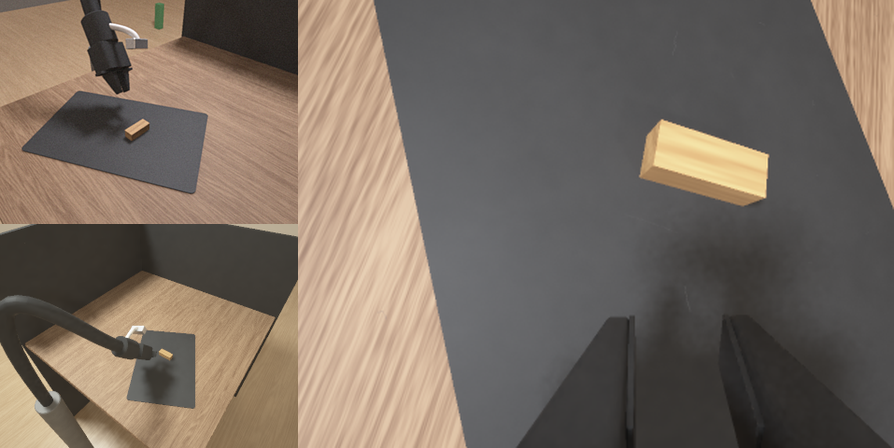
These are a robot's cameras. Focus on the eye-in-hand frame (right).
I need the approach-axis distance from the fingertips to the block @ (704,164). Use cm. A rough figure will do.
9
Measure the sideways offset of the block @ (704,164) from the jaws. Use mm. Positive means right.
20
